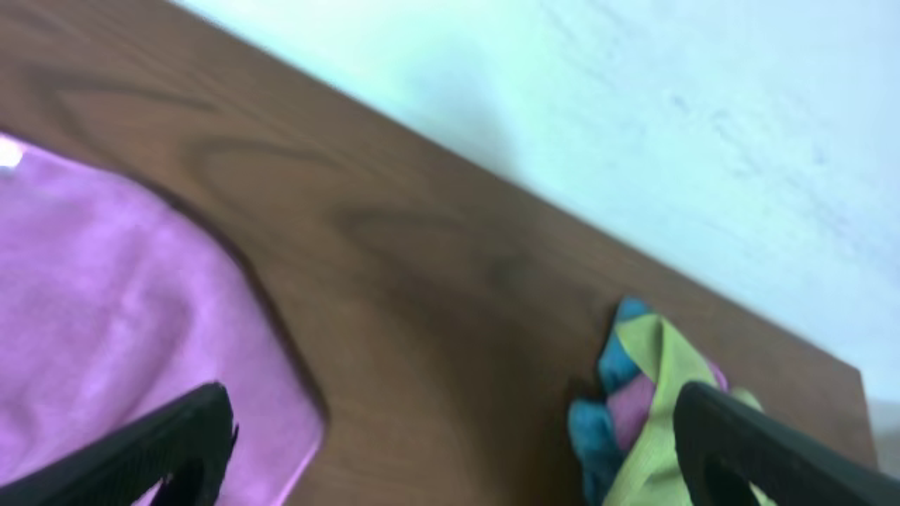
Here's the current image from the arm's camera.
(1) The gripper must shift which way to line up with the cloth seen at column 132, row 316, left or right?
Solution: left
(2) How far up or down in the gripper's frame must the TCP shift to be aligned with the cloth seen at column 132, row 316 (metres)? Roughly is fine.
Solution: down 0.07 metres
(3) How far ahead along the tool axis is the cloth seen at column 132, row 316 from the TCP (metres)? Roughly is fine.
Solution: approx. 0.15 metres
